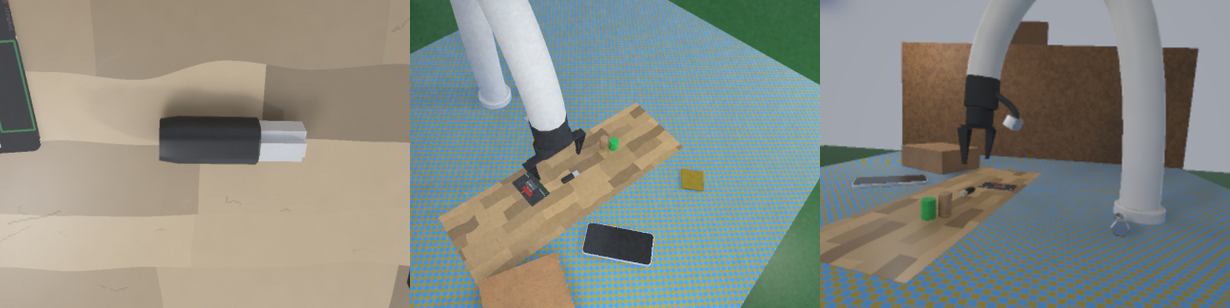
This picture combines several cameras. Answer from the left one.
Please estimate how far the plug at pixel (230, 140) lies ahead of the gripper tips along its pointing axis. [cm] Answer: ~5.9 cm
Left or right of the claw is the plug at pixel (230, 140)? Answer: right
